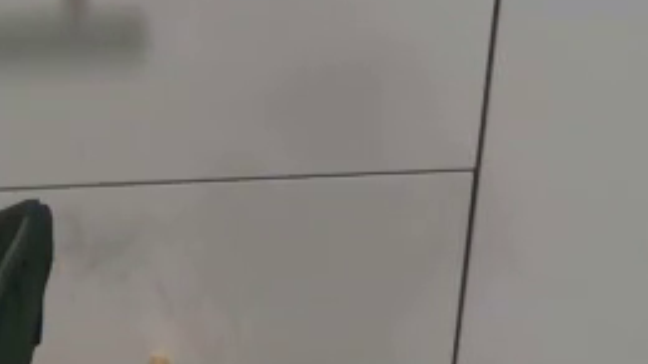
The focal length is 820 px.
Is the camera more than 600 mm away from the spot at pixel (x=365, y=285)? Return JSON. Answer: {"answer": false}
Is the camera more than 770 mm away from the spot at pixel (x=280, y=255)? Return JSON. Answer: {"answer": false}
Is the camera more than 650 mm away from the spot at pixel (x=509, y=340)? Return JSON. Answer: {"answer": false}
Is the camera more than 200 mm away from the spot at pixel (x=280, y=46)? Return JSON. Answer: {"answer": true}
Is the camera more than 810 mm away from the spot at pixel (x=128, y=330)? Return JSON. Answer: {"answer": false}
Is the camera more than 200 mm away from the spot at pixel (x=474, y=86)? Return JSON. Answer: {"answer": true}
